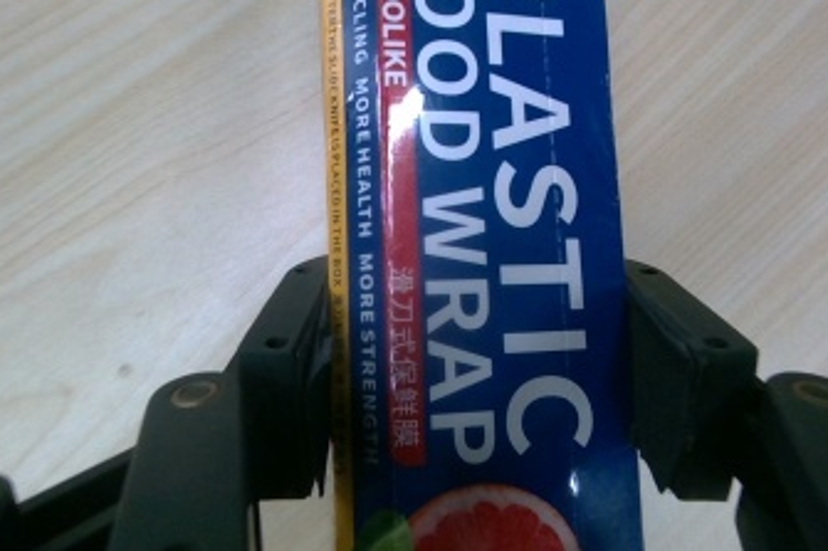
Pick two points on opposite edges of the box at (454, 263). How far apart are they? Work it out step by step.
Actual span: about 4.6 cm
Opposite edges: (348, 271), (622, 253)
Span in pixels = sqrt((622 - 348)^2 + (271 - 253)^2) = 275 px
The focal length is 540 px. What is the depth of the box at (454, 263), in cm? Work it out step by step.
Distance from the camera = focal length * actual span / span in pixels = 540 * 4.6 / 275 = 9.0 cm
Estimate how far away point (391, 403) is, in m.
0.080
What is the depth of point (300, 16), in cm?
14.9
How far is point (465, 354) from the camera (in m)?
0.083
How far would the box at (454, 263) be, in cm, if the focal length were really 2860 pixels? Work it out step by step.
Distance from the camera = focal length * actual span / span in pixels = 2860 * 4.6 / 275 = 47.8 cm
